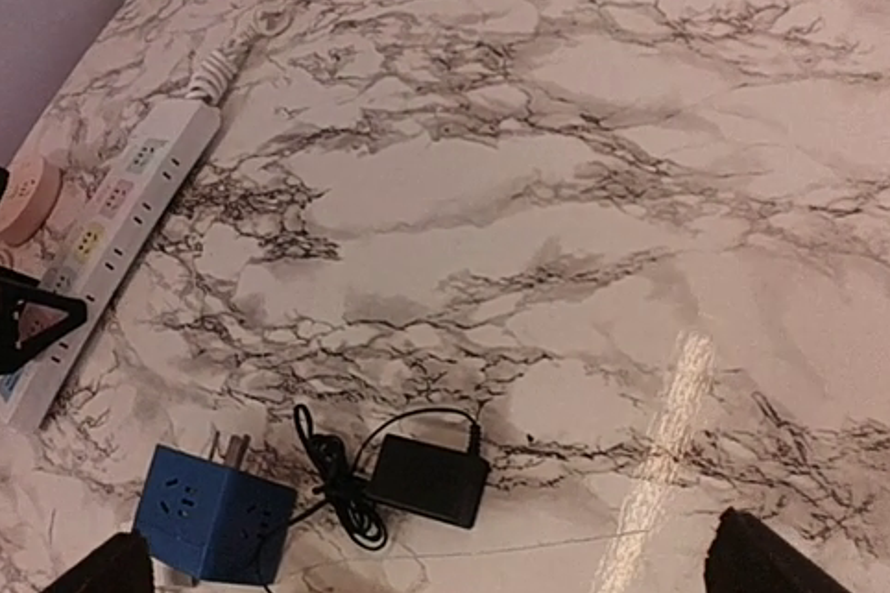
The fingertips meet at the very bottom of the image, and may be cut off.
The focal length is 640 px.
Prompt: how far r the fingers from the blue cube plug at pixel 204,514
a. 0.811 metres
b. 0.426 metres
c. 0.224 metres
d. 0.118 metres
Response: c

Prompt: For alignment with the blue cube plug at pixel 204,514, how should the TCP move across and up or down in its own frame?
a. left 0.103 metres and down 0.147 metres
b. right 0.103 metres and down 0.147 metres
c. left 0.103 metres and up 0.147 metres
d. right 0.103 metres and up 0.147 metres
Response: a

